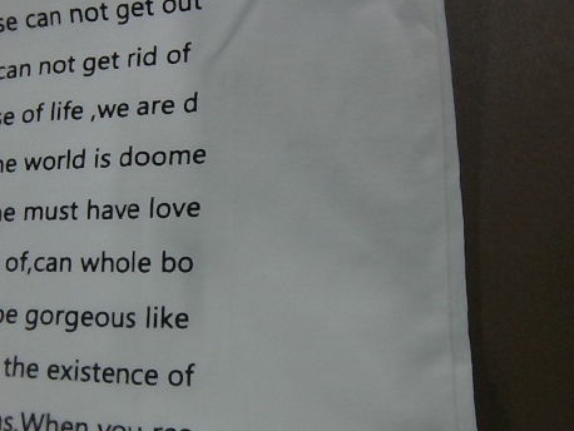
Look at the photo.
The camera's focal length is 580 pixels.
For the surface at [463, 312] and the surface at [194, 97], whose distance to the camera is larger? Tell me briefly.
The surface at [194, 97] is farther.

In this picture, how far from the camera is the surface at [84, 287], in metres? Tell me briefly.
0.243 metres, roughly.

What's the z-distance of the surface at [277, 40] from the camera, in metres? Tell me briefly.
It's roughly 0.237 metres from the lens.

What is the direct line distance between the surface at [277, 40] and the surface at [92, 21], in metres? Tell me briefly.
About 0.087 metres, straight-line.

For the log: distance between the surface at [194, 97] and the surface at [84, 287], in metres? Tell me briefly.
Approximately 0.092 metres.

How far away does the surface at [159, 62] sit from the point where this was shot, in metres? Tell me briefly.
It's 0.248 metres away.

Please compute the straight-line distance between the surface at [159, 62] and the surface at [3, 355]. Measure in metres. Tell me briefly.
Estimated: 0.142 metres.

